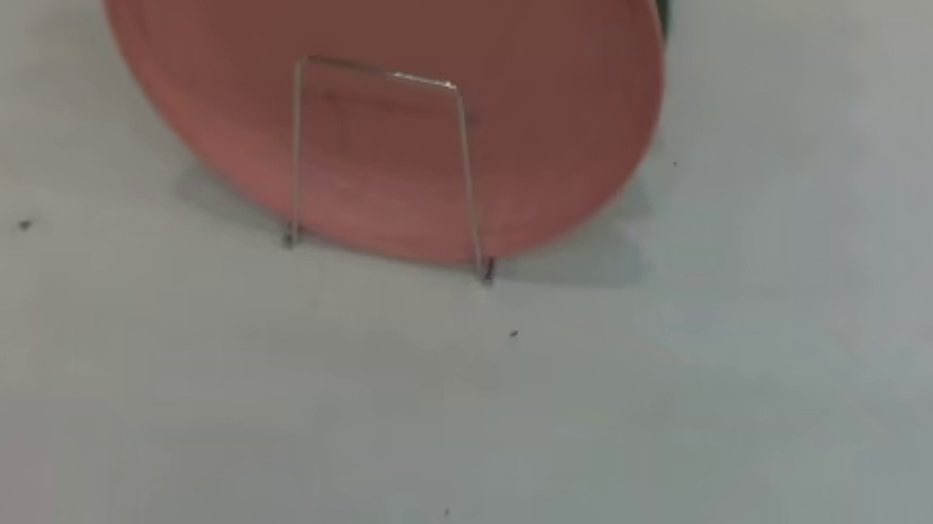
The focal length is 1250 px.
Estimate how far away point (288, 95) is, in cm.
49.8
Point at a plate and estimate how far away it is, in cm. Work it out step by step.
Location: (202, 48)
Endpoints: (151, 101), (660, 101)
Apparent span = 660 - 151 = 509 px
Actual span: about 19.9 cm
Distance from the camera = focal length * actual span / apparent span = 1250 * 19.9 / 509 = 48.9 cm
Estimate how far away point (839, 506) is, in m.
0.491
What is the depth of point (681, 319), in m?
0.530
